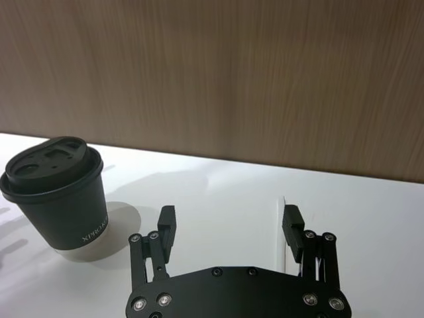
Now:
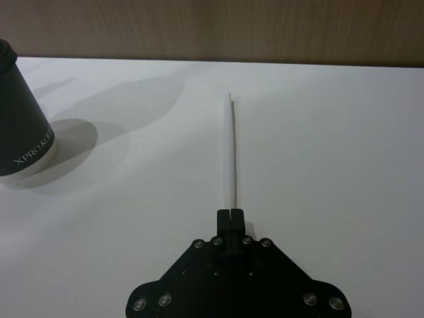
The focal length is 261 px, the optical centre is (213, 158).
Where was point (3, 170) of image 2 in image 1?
[71, 245]
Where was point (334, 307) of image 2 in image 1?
on the gripper
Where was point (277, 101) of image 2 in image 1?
[282, 198]
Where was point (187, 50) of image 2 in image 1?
[209, 150]
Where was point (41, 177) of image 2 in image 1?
[96, 252]
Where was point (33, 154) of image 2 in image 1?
[95, 233]
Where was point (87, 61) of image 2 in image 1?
[123, 151]
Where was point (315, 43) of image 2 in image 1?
[308, 154]
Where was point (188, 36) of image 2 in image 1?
[211, 140]
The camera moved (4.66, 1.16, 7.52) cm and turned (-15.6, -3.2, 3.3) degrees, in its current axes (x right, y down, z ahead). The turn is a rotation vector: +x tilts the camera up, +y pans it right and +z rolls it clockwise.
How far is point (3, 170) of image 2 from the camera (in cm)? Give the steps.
In image 1: (71, 245)
Lens distortion: small
With the camera's turn undone = (71, 245) rotated by (15.6, 3.2, -3.3) degrees = (99, 177)
Shift in x = 99 - 3 = 96 px
Pixels from centre = 99 - 213 = -114 px
Depth = (focal length · move right - pixels from centre · move ahead) / shift = (261 · 4.66 - (-114) · 7.52) / 96 = (1216.26 - (-857.28)) / 96 = 2073.54 / 96 = 21.6 cm
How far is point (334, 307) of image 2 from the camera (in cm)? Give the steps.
In image 1: it moves with the camera, so can't triangulate
Estimated depth ≈ 9.8 cm
